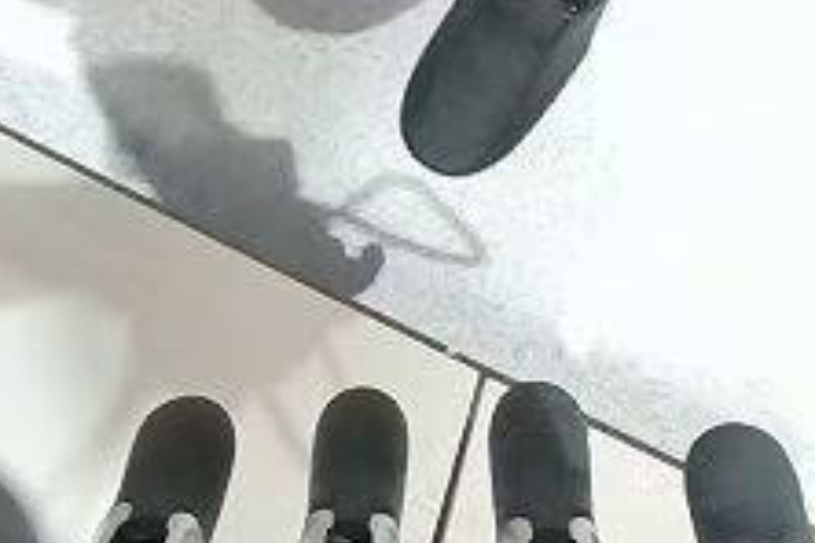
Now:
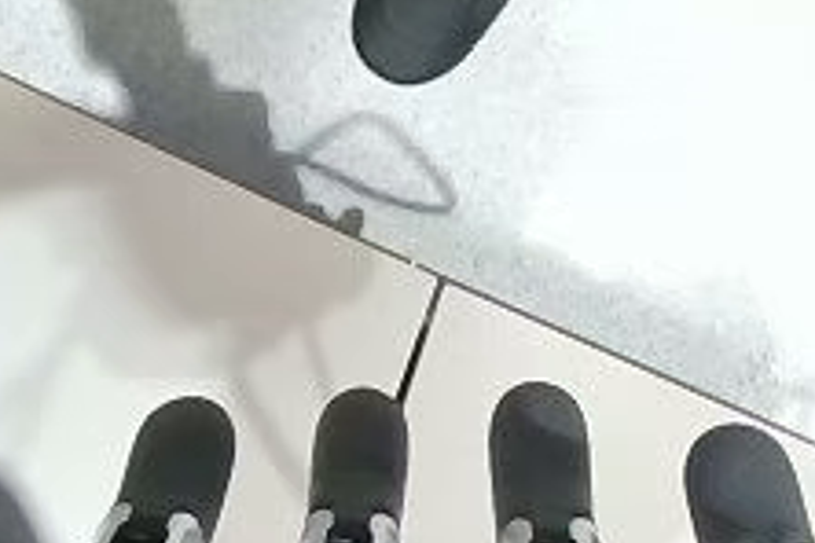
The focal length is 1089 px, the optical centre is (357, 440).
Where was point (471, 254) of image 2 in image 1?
[512, 344]
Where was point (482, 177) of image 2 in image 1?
[524, 268]
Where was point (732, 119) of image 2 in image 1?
[778, 219]
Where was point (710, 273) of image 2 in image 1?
[752, 371]
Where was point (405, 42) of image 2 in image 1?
[452, 133]
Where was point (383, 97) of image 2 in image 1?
[426, 177]
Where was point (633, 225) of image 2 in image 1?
[675, 320]
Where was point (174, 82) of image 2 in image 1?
[221, 164]
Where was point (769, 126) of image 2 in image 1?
out of view
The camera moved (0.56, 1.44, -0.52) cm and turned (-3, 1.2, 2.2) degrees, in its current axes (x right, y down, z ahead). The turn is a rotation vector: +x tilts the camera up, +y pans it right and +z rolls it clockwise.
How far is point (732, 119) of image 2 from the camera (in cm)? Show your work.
In image 1: (778, 219)
Lens distortion: small
Corrected for the turn = (778, 219) rotated by (3, -1.2, -2.2) degrees = (747, 145)
Shift in y = 145 − 119 = 26 px
Pixels from centre = 145 − 440 = -295 px
Depth = (focal length × move down − pixels from centre × move ahead) ÷ shift = (1089 × 1.44 − (-295) × (-0.52)) ÷ 26 = (1568.16 − 153.4) ÷ 26 = 1414.76 ÷ 26 = 54.4 cm
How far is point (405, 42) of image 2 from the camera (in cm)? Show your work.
In image 1: (452, 133)
Lens distortion: small
Corrected for the turn = (452, 133) rotated by (3, -1.2, -2.2) degrees = (417, 68)
Shift in y = 68 − 42 = 26 px
Pixels from centre = 68 − 440 = -372 px
Depth = (focal length × move down − pixels from centre × move ahead) ÷ shift = (1089 × 1.44 − (-372) × (-0.52)) ÷ 26 = (1568.16 − 193.44) ÷ 26 = 1374.72 ÷ 26 = 52.9 cm
